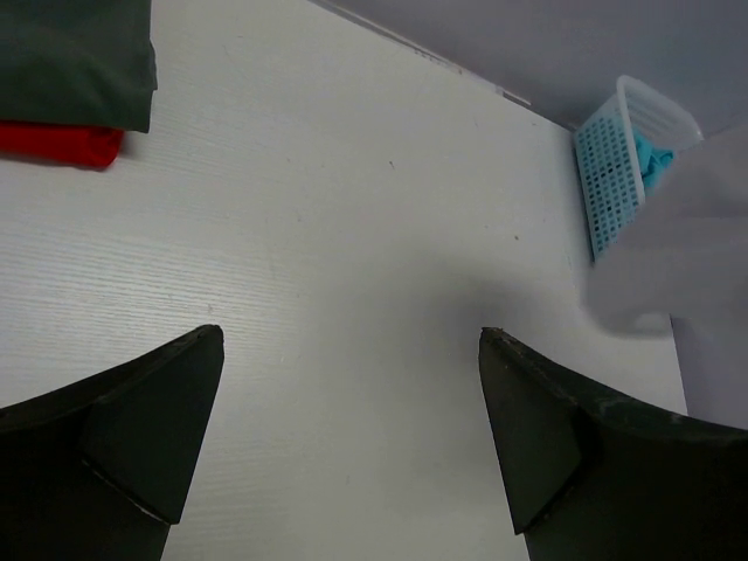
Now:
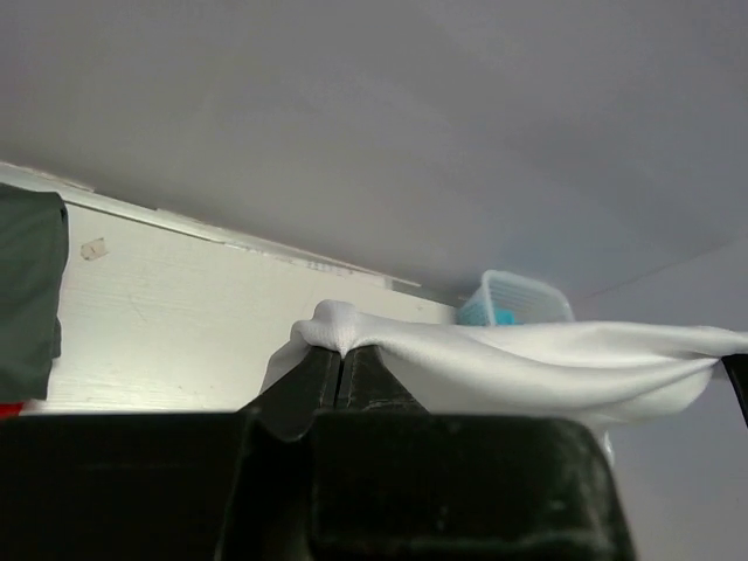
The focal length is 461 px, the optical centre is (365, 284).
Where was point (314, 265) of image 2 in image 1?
[423, 53]
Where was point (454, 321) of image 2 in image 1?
[569, 146]
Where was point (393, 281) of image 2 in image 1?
[503, 91]
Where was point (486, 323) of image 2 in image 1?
[619, 136]
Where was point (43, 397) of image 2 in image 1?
[146, 126]
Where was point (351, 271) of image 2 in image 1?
[461, 69]
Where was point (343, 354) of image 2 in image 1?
on the gripper
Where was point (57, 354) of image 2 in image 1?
[155, 87]
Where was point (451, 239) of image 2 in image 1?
[594, 20]
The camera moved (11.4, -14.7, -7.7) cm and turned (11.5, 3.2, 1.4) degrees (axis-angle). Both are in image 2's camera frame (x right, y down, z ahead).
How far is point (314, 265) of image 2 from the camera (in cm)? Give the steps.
Same point in image 1: (423, 53)
Lens distortion: small
With the camera's turn undone = (423, 53) rotated by (-11.5, -3.2, -1.4) degrees = (389, 159)
Shift in y = 159 - 265 = -106 px
Pixels from centre = 159 - 284 = -125 px
Depth = (focal length × move down - pixels from centre × move ahead) / shift = (461 × (-14.7) - (-125) × (-7.7)) / (-106) = (-6776.7 - 962.5) / (-106) = -7739.2 / (-106) = 73.0 cm
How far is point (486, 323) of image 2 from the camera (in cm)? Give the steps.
Same point in image 1: (619, 136)
Lens distortion: small
With the camera's turn undone = (619, 136) rotated by (-11.5, -3.2, -1.4) degrees = (574, 230)
Shift in y = 230 - 323 = -93 px
Pixels from centre = 230 - 284 = -54 px
Depth = (focal length × move down - pixels from centre × move ahead) / shift = (461 × (-14.7) - (-54) × (-7.7)) / (-93) = (-6776.7 - 415.8) / (-93) = -7192.5 / (-93) = 77.3 cm
